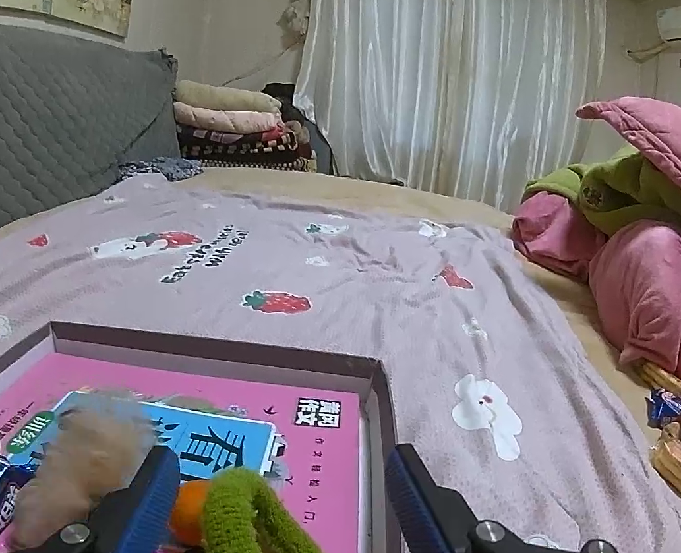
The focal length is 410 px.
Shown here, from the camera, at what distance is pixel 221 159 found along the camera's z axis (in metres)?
1.861

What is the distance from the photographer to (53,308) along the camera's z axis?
368mm

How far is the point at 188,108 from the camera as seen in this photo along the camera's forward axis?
1.737 metres

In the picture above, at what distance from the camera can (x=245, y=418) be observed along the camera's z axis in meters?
0.263

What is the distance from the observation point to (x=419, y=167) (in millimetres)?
2715

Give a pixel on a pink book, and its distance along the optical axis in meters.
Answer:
[224, 407], 0.271 meters

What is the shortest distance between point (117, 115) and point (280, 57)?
5.305 ft

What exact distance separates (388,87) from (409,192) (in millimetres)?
1439

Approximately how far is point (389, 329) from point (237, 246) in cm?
30.0

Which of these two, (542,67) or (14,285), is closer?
(14,285)

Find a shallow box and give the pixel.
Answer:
(382,414)

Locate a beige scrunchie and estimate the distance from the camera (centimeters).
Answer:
[92, 453], 12.9 centimeters

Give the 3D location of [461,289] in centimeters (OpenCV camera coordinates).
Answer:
(17.4, 1.5, 56.6)

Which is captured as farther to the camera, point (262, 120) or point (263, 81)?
point (263, 81)

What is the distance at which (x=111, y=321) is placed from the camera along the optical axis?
0.373 meters

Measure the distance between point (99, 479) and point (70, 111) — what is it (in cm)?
127.1

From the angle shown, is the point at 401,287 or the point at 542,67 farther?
the point at 542,67

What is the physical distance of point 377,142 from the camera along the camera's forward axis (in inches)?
104.43

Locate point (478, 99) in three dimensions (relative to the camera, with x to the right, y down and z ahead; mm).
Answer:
(966, -1239, 2502)

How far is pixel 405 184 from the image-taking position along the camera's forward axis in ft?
8.993
